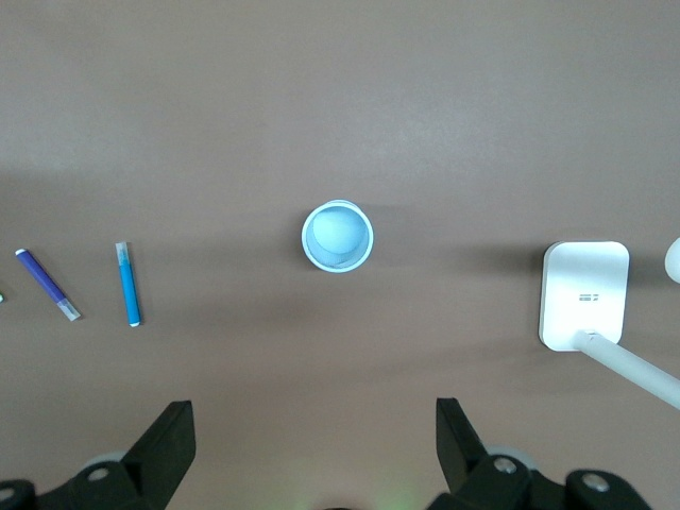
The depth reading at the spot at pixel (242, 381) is 66.0 cm.
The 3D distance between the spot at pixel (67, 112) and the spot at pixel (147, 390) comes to 44.2 cm.
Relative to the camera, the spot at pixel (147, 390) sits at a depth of 66.7 cm.
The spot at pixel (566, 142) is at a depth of 58.1 cm.
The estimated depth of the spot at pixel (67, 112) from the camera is 58.7 cm.
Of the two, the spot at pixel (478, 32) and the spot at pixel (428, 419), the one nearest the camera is the spot at pixel (478, 32).
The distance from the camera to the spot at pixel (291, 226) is 61.2 cm.
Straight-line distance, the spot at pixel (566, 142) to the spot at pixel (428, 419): 47.0 cm.
